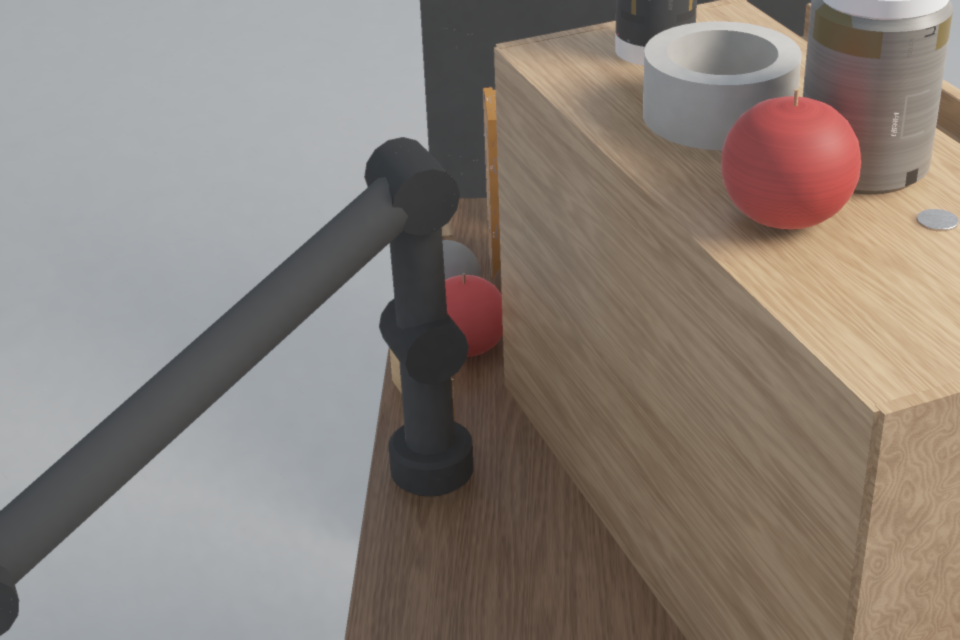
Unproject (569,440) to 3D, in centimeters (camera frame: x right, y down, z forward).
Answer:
(7.3, 9.8, 123.1)

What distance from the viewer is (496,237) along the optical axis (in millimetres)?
1462

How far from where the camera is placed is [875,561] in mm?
837

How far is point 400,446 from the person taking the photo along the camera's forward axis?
4.054ft

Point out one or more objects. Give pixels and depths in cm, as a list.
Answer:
- coin (937, 220): 93.4 cm

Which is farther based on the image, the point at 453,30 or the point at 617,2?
the point at 453,30

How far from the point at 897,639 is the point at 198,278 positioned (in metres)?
2.550

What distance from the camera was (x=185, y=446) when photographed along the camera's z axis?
2.786 metres

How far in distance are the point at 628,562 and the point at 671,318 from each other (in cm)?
25.7

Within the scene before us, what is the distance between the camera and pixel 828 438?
831 mm

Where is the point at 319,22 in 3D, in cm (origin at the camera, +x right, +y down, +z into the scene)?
(-46.9, -86.9, 443.2)

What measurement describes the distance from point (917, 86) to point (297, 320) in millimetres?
433

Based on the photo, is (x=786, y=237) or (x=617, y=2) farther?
(x=617, y=2)

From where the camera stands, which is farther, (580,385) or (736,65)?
(580,385)

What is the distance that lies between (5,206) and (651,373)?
2830 mm

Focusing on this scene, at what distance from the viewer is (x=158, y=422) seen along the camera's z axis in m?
0.980

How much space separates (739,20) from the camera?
1.208 meters

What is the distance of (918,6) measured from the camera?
2.942 feet
